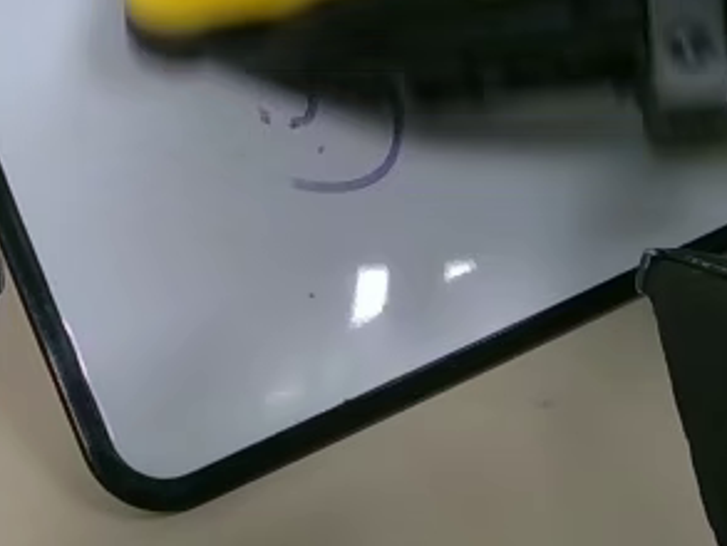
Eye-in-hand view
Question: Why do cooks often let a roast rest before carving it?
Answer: Resting helps the meat keep more of its juices when it is cut.

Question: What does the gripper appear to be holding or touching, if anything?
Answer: Unclear, possibly a blurry yellow and black object

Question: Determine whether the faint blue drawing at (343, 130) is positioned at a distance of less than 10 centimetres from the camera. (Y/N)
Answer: N

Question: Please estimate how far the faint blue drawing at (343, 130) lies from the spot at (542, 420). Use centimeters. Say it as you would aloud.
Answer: six centimetres

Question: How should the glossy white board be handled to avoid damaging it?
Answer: Wipe gently and avoid scratching it

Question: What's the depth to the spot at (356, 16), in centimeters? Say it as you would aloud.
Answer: sixteen centimetres

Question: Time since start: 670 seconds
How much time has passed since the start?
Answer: 670 seconds have passed since the start.

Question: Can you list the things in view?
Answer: There is a white board with a black rim and some marker lines, a blurry yellow and black object, a dark piece at the right edge, and a beige surface.

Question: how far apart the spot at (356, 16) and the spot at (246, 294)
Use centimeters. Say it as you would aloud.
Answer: five centimetres

